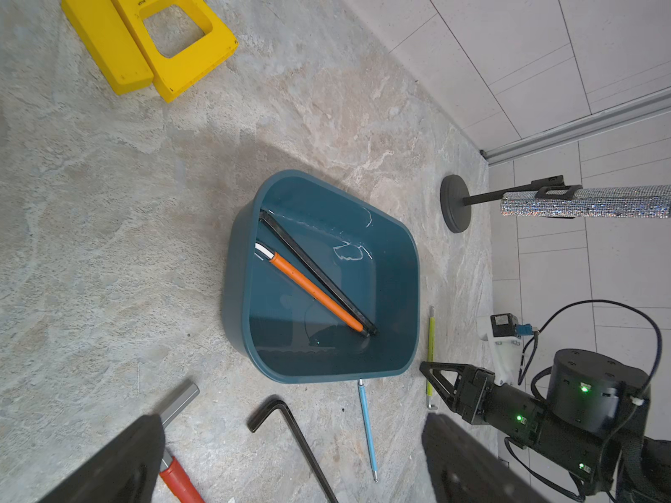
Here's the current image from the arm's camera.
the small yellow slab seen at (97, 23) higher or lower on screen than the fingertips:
Higher
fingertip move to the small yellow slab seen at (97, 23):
Left by 13.9 cm, up by 14.1 cm and forward by 18.7 cm
